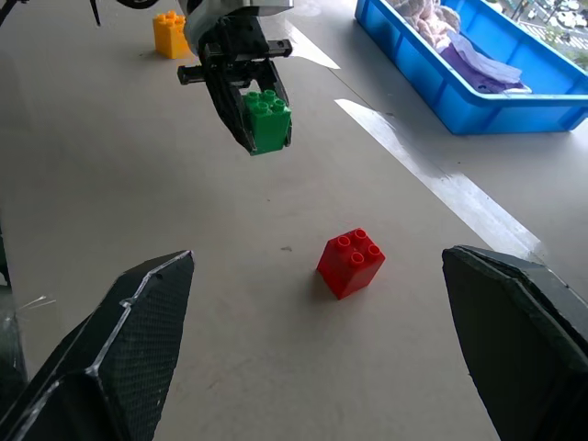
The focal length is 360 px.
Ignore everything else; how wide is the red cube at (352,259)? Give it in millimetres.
44 millimetres.

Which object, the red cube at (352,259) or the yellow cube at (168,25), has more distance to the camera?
The yellow cube.

